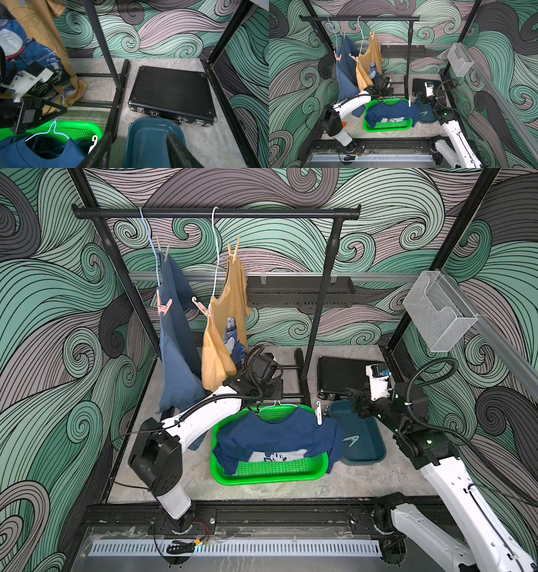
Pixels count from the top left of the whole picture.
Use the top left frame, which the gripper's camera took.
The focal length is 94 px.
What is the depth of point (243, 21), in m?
0.37
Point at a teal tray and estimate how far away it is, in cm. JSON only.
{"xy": [145, 145], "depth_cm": 31.4}
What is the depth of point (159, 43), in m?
0.53
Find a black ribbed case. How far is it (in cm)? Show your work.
Pixel: (171, 93)
Edge pixels: (132, 89), (212, 100)
Apparent size = √((212 - 132)² + (100 - 89)²) = 81 px
Physical size ≈ 29.1 cm
Distance = focal length · physical size / apparent size = 94 · 29.1 / 81 = 33.8 cm
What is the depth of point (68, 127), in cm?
29.2
